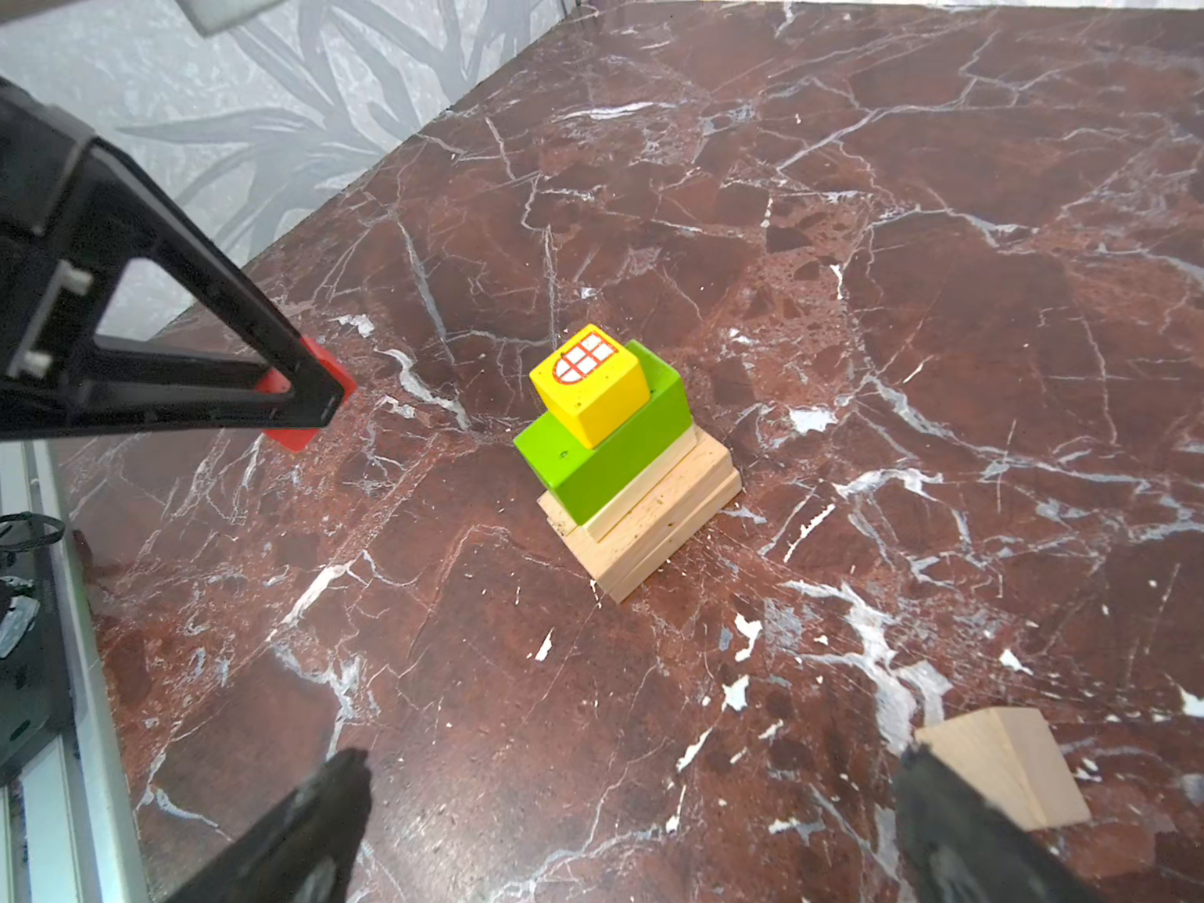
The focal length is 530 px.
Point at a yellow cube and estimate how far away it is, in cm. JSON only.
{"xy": [591, 379], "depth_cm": 17.5}
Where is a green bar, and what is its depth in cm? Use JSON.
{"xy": [585, 477], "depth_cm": 19.0}
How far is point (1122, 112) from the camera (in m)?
0.30
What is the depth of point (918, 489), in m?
0.22
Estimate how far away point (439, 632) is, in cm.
25.0
